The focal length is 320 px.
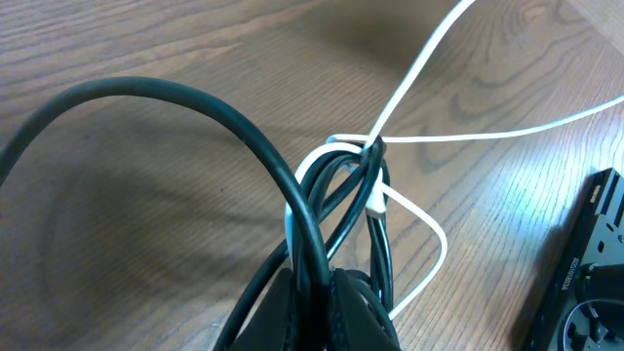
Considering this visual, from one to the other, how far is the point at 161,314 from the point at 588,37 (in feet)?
2.66

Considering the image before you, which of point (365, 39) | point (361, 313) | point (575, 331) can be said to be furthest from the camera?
point (365, 39)

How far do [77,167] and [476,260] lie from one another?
349 millimetres

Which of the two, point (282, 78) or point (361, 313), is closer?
point (361, 313)

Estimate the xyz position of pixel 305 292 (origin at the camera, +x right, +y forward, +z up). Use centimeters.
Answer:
(-0.2, 8.4, -3.1)

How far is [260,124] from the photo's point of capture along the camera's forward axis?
28.5cm

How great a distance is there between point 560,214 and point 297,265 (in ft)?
1.37

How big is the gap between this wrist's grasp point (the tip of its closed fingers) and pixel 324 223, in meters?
0.17

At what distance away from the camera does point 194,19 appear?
1.001ft

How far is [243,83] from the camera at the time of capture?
296 millimetres

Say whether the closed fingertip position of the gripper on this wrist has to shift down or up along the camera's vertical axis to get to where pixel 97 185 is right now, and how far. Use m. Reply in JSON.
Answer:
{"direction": "up", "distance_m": 0.027}

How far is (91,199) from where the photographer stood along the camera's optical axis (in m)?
0.22

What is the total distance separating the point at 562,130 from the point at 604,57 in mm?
284

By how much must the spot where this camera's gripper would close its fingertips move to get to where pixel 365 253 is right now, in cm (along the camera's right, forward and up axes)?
(4.4, 17.6, -3.2)

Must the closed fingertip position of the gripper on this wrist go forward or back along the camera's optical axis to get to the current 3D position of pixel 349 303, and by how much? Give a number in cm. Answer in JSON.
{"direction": "back", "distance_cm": 2.3}

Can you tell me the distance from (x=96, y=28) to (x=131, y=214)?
0.17m

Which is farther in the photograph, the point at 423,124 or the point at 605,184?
the point at 605,184

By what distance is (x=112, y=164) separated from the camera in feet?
0.76

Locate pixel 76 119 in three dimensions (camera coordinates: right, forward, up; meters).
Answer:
(-0.178, 0.234, 0.042)

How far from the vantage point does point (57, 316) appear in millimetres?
188

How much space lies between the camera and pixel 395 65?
1.237 ft

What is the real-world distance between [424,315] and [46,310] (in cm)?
26.9

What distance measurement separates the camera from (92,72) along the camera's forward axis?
0.25m

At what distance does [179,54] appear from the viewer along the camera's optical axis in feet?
0.94

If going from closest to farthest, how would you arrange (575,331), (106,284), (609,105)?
(106,284), (575,331), (609,105)

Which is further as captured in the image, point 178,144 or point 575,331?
point 575,331

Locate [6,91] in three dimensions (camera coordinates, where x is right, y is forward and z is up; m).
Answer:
(-0.221, 0.225, 0.061)
